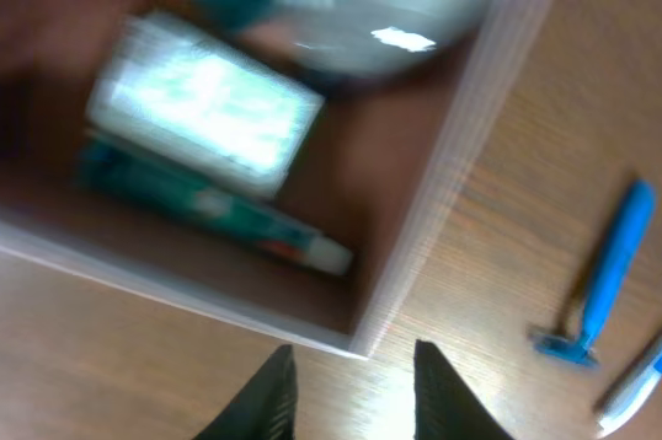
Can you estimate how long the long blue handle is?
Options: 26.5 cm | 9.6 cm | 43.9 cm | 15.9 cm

9.6 cm

